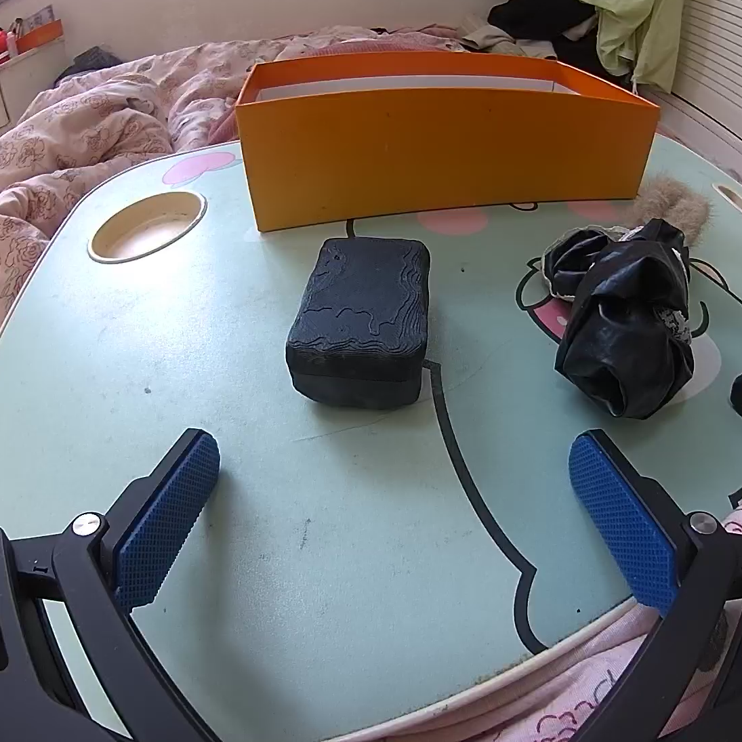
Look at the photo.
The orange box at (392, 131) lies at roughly 175 millimeters from the camera.
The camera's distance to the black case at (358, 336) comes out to 114 millimeters.
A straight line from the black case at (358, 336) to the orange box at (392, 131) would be 111 millimeters long.
